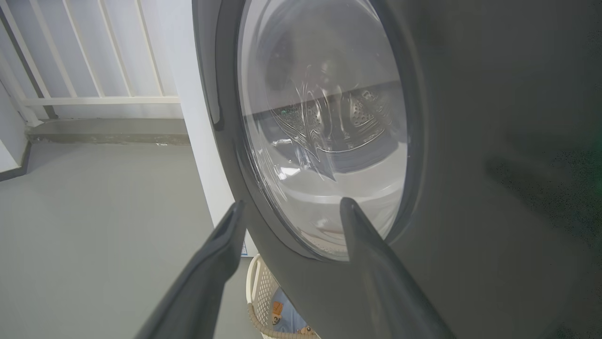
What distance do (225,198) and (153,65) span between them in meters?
0.962

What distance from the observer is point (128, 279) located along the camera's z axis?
24.06 inches

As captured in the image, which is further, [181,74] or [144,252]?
[144,252]

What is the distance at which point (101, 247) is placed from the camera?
0.700 metres

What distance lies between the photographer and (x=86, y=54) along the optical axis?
1068 mm

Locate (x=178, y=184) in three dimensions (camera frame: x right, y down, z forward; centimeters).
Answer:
(-49.3, 8.4, 96.3)

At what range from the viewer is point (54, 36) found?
1.012m

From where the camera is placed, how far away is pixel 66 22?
987mm

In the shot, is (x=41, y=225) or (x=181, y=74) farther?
(x=41, y=225)

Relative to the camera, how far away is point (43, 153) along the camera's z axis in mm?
1206

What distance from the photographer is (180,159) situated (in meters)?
1.136

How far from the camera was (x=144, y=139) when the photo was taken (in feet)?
3.948

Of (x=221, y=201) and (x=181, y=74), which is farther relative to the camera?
(x=221, y=201)

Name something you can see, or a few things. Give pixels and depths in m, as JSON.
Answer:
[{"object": "white railing", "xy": [94, 52], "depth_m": 1.068}]

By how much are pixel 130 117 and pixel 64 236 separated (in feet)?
2.573

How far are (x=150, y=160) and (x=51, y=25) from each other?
748 millimetres

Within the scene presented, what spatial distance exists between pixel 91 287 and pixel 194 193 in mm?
406

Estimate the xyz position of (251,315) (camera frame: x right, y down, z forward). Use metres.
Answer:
(-0.082, 0.262, 0.405)
